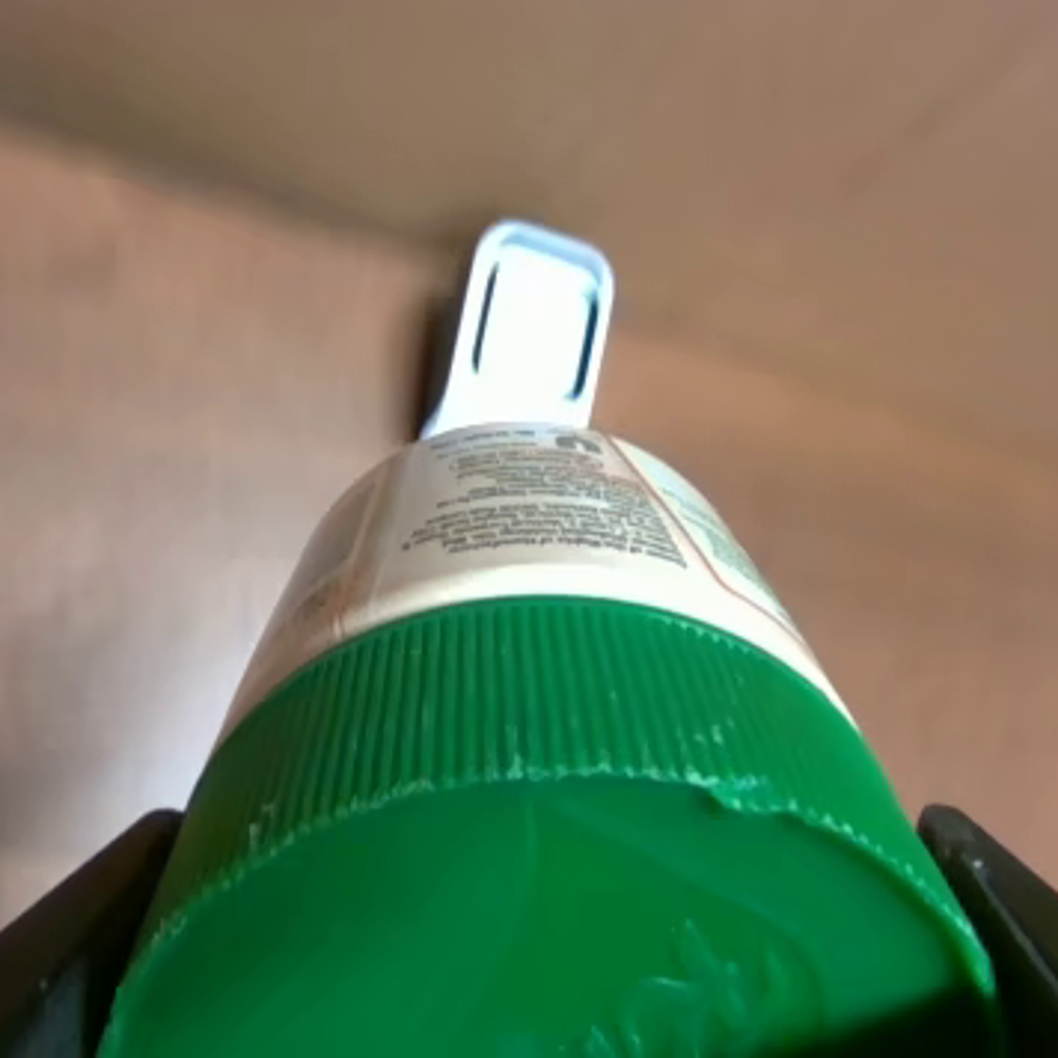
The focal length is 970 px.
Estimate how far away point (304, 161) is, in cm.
56.4
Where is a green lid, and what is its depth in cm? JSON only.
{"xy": [551, 845], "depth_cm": 6.2}
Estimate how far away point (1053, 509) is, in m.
0.837
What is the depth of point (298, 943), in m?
0.063
